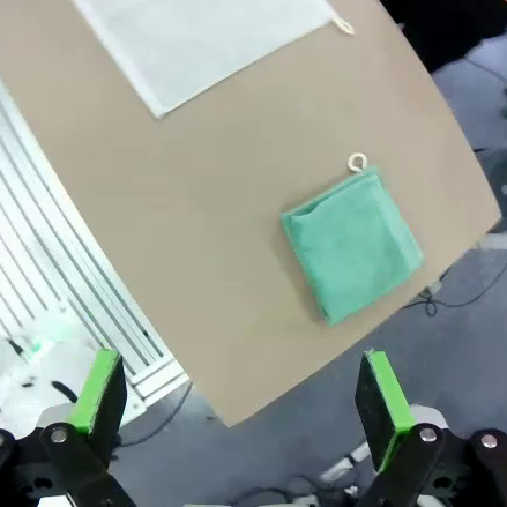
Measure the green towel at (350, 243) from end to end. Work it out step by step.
Physical size ≈ 17.2 cm
Endpoints: (323, 194), (380, 296)
Size in the image = √((380 − 323)² + (296 − 194)²) = 117 px
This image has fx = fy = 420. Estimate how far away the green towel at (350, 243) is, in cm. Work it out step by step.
Distance = focal length × physical size / size in the image = 420 × 17.2 / 117 = 61.7 cm
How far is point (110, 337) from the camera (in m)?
0.683
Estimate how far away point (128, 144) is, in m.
0.552
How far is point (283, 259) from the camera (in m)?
0.593
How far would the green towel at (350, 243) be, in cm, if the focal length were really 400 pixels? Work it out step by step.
Distance = focal length × physical size / size in the image = 400 × 17.2 / 117 = 58.8 cm
